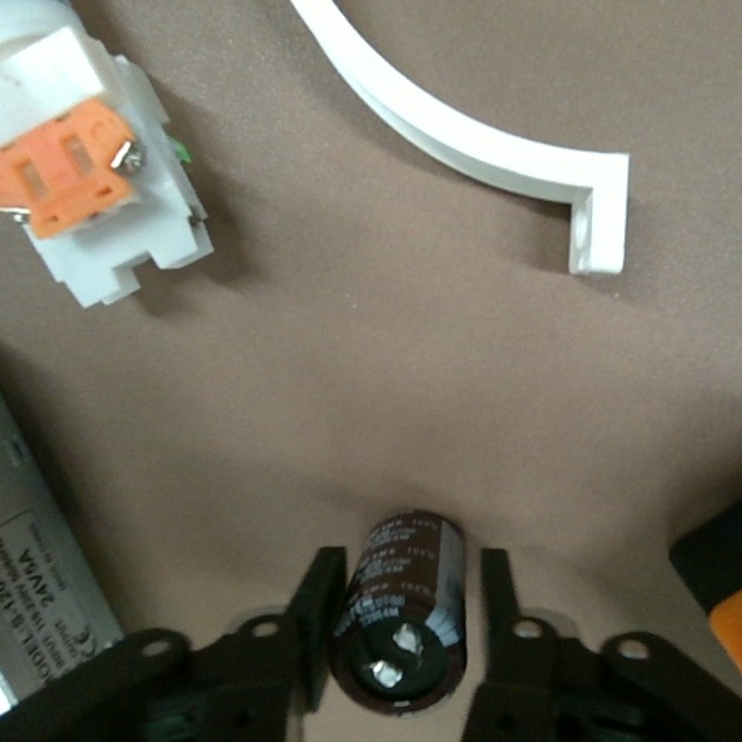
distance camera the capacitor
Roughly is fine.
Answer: 5 inches
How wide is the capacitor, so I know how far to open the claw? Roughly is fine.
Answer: 1 inch
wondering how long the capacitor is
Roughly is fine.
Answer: 2 inches
